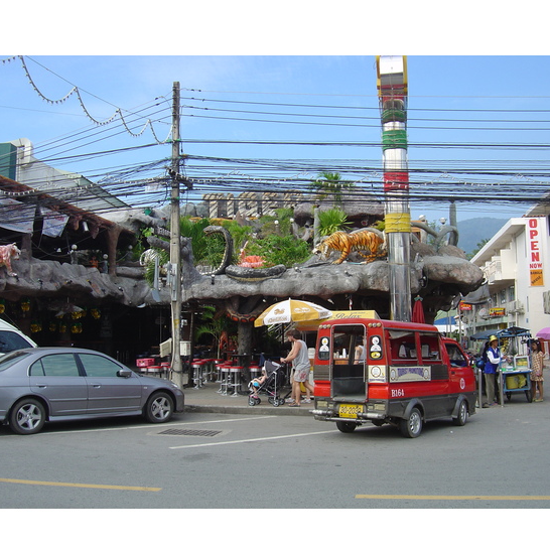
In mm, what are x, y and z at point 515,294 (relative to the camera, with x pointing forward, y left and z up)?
(46382, -20490, -1677)

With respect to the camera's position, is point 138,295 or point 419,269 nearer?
point 419,269

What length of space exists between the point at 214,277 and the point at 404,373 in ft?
29.9

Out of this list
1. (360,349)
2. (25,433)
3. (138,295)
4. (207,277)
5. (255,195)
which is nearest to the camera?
(25,433)

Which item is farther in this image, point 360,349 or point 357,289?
point 357,289

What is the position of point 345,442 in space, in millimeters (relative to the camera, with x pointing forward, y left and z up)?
(9414, -1216, -2912)

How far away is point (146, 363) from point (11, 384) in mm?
7651

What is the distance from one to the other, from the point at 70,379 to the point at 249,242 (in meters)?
19.1

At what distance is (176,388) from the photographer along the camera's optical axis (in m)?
11.9

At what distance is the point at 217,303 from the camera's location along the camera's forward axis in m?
18.1

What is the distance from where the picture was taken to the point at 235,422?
1199 centimetres

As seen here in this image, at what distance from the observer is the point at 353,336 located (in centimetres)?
1115

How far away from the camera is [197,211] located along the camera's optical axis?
2168 inches

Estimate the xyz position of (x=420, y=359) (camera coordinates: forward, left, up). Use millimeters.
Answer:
(10295, -2759, -1594)

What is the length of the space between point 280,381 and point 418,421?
5.13 meters

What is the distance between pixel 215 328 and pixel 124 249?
1246 cm

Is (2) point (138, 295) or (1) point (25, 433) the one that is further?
(2) point (138, 295)

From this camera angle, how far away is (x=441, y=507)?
17.9ft

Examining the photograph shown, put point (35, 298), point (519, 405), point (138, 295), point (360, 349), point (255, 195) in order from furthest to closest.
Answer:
point (255, 195) → point (138, 295) → point (35, 298) → point (519, 405) → point (360, 349)

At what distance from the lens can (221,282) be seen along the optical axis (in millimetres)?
17392

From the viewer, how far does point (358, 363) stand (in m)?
11.0

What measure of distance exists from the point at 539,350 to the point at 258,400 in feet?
27.3

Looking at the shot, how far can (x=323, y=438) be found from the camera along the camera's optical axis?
9.84 meters
